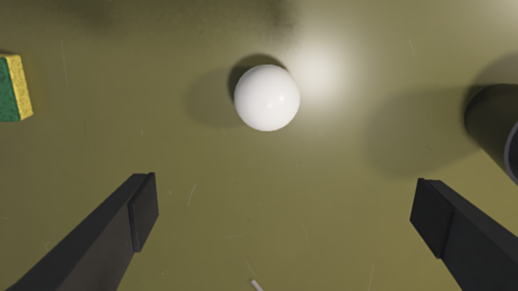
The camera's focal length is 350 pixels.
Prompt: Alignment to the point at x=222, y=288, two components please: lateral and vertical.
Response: 0.054 meters left, then 0.244 meters down

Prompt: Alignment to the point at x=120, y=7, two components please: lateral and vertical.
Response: 0.132 meters left, then 0.066 meters up

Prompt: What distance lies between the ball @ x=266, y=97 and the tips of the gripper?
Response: 0.159 meters

